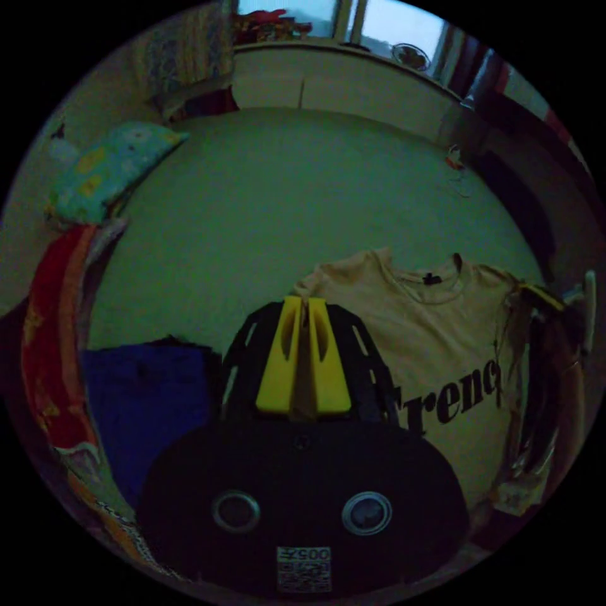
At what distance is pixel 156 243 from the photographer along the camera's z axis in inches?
12.16

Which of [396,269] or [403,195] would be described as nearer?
[396,269]

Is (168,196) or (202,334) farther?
(168,196)

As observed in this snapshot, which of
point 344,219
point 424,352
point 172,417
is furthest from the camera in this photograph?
point 344,219

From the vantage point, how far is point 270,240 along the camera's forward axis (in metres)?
0.321

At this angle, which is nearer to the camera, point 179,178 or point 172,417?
point 172,417

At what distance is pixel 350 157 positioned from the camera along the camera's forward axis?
1.522 ft

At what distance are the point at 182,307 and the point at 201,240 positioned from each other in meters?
0.144

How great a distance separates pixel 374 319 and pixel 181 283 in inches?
13.88

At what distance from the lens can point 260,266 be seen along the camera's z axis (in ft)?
0.993

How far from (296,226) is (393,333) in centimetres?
27.3

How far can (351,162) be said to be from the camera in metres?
0.451

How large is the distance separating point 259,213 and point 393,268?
11.93 inches

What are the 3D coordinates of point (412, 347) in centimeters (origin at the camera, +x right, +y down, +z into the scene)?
(18.8, 6.8, 27.6)

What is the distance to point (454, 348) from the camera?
0.281 metres

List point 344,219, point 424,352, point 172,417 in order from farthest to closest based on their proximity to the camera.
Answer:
1. point 344,219
2. point 424,352
3. point 172,417

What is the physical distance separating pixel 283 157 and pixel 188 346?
575 mm

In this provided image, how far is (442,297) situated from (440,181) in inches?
25.01

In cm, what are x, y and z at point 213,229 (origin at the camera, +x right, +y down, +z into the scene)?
(-19.7, -16.8, 32.4)

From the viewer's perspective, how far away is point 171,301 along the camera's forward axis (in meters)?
0.272

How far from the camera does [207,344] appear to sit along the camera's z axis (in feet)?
0.838

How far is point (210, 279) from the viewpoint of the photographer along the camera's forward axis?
29.0cm

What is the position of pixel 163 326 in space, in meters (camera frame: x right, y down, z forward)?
(-0.256, 0.032, 0.256)
